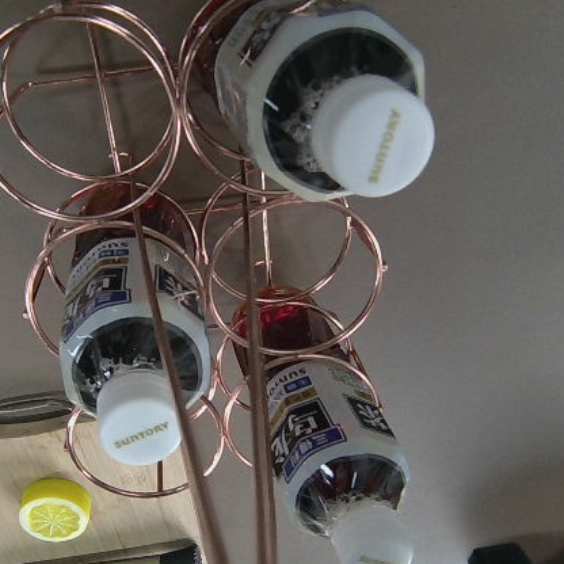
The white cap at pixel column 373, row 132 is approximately 35 mm in width.
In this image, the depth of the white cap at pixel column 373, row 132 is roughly 178 mm.
